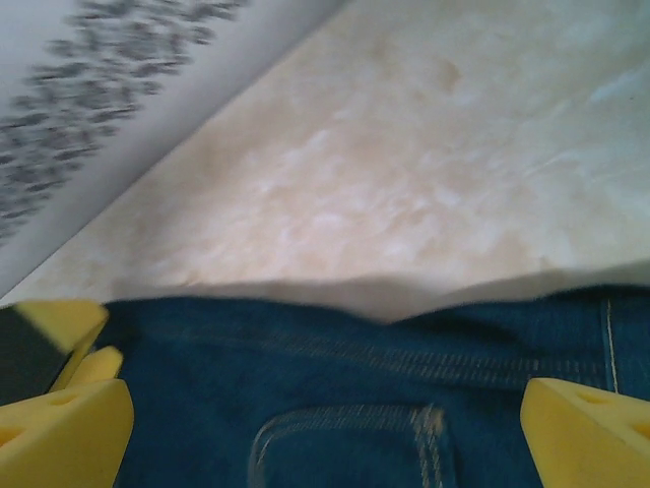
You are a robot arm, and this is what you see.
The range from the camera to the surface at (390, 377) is 19.7cm.
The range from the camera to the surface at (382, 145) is 22.6cm.
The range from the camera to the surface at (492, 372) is 17.4cm.
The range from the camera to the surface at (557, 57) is 18.0cm.
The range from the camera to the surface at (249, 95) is 28.9cm.
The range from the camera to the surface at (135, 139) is 33.2cm.
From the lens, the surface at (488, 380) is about 17.2cm away.
